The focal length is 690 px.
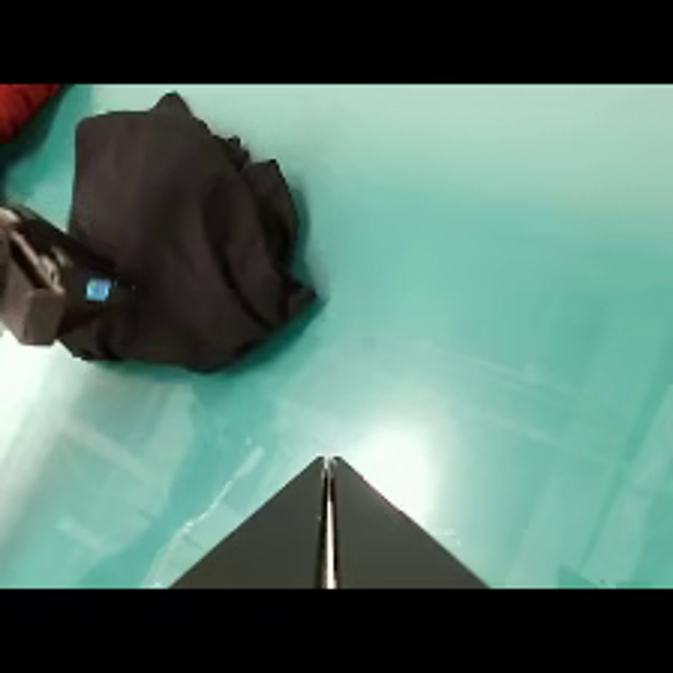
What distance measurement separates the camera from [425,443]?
18.58 inches

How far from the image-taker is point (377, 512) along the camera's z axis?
0.134 m

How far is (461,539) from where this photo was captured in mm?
445

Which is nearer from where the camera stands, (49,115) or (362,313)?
(362,313)

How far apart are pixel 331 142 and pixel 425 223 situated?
0.118 meters

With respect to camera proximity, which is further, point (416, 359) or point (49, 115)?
point (49, 115)

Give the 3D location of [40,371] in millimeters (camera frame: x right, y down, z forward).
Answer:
(-234, -3, 640)

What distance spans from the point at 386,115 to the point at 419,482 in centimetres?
29.9

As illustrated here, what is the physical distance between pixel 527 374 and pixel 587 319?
0.052 m

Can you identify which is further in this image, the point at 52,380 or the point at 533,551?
the point at 52,380

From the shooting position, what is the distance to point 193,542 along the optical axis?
0.523 meters

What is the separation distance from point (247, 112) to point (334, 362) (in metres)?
0.260

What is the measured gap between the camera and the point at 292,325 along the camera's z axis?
0.541m

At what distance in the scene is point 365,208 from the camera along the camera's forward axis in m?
0.543

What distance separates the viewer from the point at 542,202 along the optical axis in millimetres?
485

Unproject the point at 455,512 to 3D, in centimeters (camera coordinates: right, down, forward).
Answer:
(10.7, 9.1, 45.1)

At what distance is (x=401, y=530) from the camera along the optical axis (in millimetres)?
126

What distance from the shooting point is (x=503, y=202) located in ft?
1.631

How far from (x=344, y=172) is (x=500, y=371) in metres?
0.213

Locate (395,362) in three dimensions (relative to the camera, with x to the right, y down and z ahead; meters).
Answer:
(0.074, -0.009, 0.497)

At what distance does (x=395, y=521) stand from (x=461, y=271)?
1.289ft
